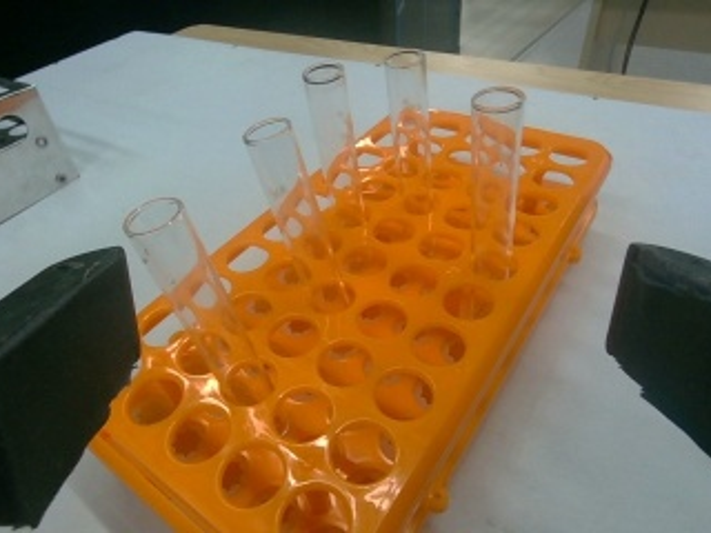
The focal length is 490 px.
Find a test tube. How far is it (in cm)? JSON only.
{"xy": [496, 101], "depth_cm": 14.2}
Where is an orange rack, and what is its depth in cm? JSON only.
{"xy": [329, 460], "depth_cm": 13.5}
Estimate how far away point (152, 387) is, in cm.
16.3
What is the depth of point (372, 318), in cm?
17.9
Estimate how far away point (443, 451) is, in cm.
13.8
